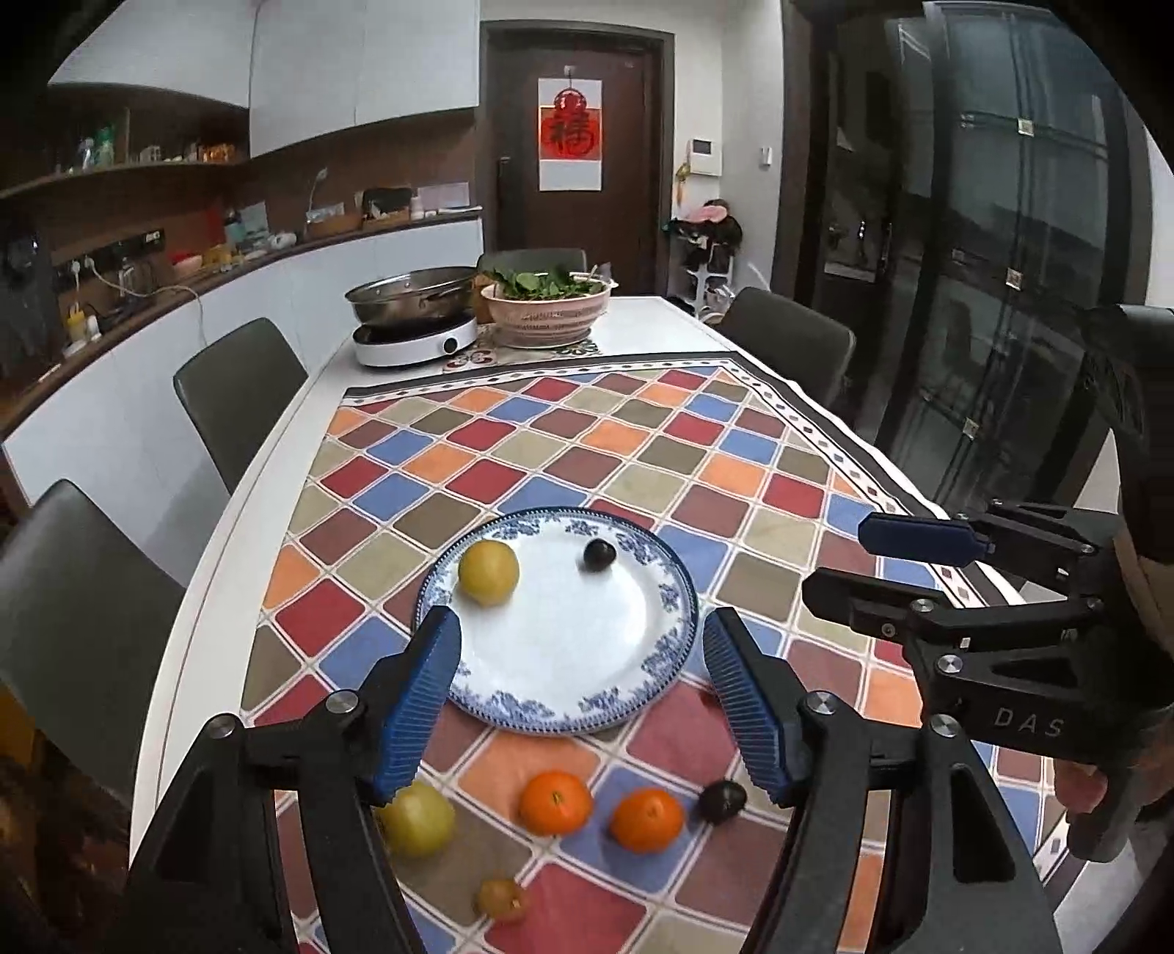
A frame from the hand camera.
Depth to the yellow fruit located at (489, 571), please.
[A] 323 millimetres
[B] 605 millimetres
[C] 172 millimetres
[A] 323 millimetres

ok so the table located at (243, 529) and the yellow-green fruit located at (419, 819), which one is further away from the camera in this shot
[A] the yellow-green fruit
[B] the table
[B] the table

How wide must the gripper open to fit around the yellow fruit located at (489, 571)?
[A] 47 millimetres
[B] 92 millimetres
[A] 47 millimetres

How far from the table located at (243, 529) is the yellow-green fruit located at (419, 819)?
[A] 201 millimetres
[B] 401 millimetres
[B] 401 millimetres

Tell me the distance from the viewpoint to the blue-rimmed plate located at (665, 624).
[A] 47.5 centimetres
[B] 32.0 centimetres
[B] 32.0 centimetres

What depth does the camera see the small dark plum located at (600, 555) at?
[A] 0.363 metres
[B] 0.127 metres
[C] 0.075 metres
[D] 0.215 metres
[A] 0.363 metres

